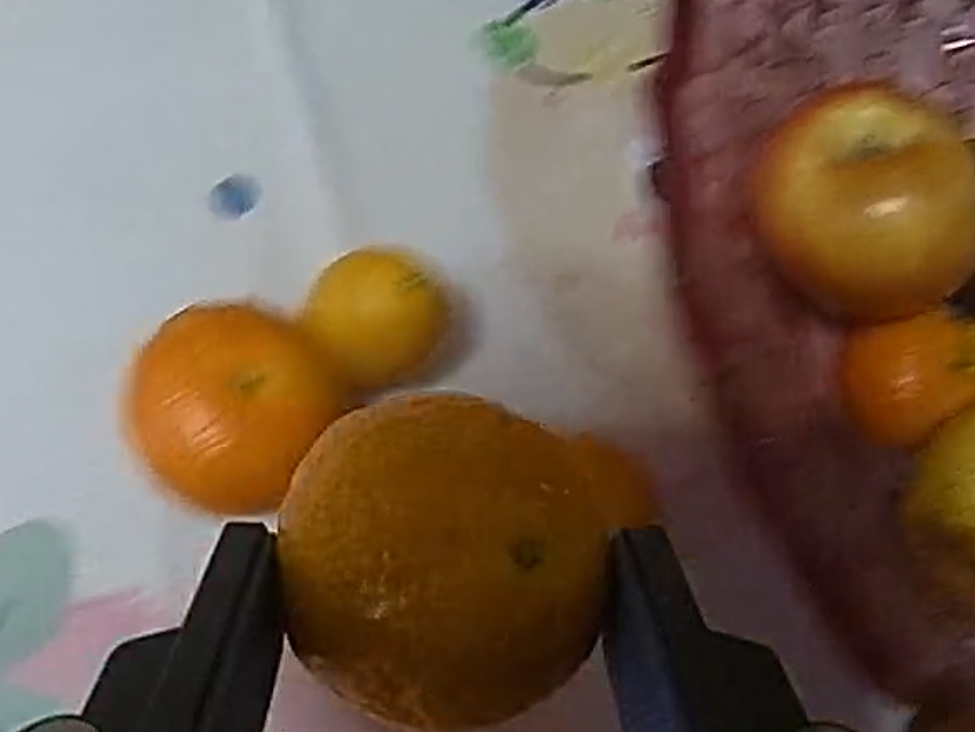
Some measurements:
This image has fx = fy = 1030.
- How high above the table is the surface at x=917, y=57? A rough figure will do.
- 33 millimetres
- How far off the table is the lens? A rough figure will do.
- 227 millimetres
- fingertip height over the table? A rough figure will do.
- 101 millimetres
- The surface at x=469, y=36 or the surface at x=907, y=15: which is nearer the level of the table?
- the surface at x=469, y=36
